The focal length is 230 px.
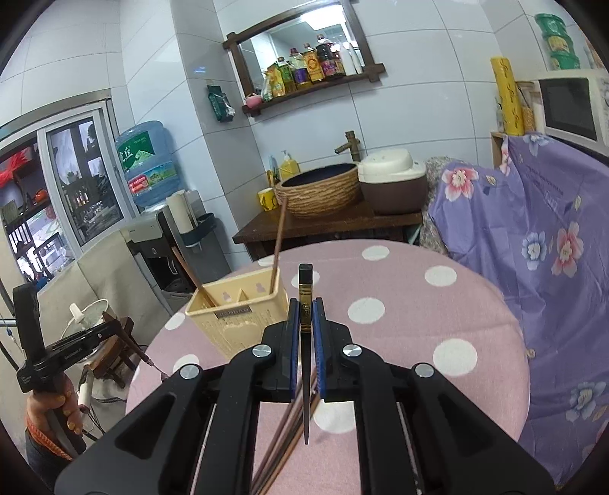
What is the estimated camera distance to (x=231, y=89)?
1025 millimetres

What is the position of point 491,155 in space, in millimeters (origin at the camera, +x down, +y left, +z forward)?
(-457, -949, 843)

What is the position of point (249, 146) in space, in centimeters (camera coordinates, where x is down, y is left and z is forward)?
(-54.4, 30.6, 117.3)

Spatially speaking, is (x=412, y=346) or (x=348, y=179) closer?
(x=412, y=346)

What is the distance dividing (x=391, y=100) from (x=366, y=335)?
1050mm

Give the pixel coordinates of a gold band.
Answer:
(305, 304)

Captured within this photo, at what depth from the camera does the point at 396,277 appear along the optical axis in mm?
465

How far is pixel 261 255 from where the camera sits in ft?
3.43

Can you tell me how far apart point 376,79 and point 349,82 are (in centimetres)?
13.6

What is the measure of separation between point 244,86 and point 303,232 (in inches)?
36.10

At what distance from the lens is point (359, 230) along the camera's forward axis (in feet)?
2.74

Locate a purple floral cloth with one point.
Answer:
(533, 248)

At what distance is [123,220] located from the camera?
95.4cm

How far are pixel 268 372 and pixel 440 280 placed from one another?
445mm

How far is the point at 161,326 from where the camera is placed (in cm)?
107.4

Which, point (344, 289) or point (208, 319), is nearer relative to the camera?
point (208, 319)

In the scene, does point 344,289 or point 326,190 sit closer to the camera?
point 344,289

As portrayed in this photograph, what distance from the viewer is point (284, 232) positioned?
0.91m

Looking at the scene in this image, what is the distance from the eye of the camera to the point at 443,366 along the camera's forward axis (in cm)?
25.7

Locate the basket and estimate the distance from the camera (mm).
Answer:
(237,314), 287 mm
